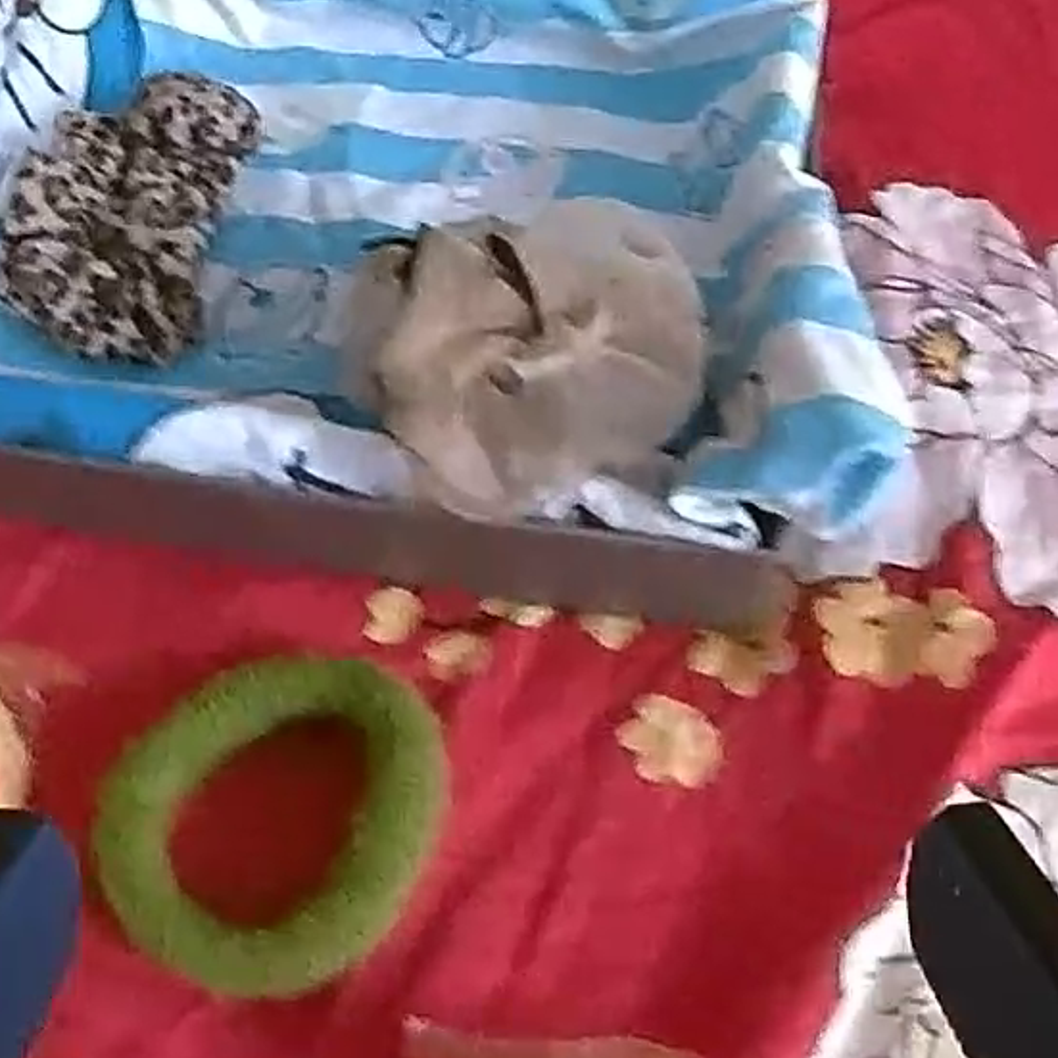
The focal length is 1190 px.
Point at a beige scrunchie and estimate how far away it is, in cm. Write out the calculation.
Position in the image: (544, 358)
Edge pixels: (367, 393), (707, 331)
Span in pixels = √((707 − 367)² + (393 − 331)²) = 346 px
Real span ≈ 7.6 cm
Depth = focal length × real span ÷ span in pixels = 1190 × 7.6 ÷ 346 = 26.1 cm
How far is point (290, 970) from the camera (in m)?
0.223
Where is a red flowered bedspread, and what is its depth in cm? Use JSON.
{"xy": [707, 886], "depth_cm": 24.2}
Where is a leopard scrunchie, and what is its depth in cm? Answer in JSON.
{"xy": [125, 237], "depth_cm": 31.9}
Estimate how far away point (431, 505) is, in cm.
26.0
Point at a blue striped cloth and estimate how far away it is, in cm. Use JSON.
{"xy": [477, 60], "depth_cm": 39.7}
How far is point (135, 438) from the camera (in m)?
0.264
